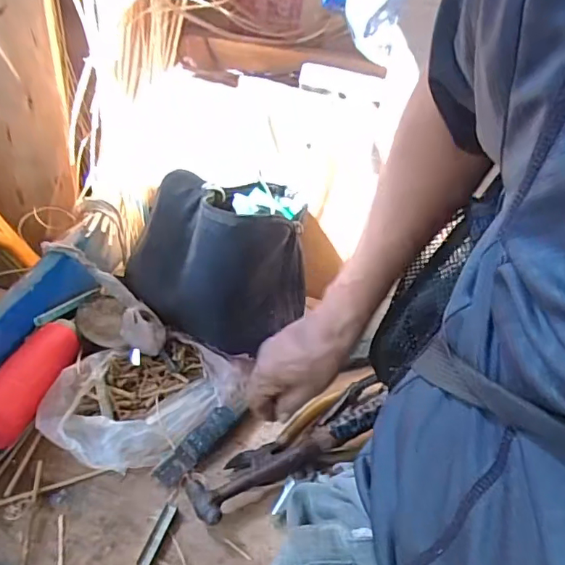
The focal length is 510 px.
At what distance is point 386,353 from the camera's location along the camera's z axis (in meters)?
0.432

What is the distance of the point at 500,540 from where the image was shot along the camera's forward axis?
0.208 metres

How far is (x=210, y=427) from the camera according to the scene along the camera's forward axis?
18.93 inches

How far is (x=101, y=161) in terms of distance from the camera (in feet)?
2.233

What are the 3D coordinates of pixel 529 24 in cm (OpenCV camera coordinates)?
(8.4, -8.7, 18.0)

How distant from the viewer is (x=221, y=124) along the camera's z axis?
0.646 m

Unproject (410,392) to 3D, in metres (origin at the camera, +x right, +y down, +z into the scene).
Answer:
(0.074, 0.064, 0.296)

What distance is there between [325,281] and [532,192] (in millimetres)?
454

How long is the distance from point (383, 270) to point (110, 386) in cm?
30.0

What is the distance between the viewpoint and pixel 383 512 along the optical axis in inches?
11.05

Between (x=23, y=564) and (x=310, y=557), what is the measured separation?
0.250 metres

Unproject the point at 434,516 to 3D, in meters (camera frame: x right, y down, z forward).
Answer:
(0.072, 0.111, 0.239)

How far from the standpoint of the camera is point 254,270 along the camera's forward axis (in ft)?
1.723

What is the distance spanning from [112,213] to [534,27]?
1.748ft

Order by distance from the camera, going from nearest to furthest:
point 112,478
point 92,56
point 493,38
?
point 493,38, point 112,478, point 92,56

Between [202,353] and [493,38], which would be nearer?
[493,38]

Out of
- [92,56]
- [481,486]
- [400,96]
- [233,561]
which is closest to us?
[481,486]

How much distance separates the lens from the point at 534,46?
0.180 m

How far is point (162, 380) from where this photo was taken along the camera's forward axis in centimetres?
53.1

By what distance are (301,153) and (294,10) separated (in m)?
0.223

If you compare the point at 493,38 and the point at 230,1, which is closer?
the point at 493,38

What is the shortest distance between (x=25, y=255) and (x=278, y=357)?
0.438 m

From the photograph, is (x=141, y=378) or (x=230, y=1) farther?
(x=230, y=1)
